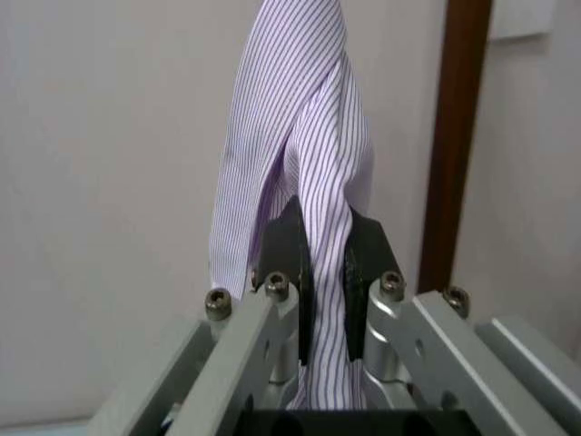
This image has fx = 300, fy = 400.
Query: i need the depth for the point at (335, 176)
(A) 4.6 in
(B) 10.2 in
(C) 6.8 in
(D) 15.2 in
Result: (A) 4.6 in
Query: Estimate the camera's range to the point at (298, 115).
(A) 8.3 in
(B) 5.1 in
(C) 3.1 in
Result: (B) 5.1 in
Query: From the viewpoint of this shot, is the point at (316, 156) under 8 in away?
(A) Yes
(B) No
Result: (A) Yes
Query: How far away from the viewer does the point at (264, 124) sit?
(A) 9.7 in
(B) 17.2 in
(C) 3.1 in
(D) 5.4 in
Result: (D) 5.4 in
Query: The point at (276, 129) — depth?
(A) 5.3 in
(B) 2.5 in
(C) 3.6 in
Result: (A) 5.3 in
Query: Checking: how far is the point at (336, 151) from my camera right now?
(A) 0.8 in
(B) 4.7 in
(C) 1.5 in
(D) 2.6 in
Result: (B) 4.7 in
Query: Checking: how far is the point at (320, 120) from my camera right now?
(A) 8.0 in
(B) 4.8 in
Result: (B) 4.8 in
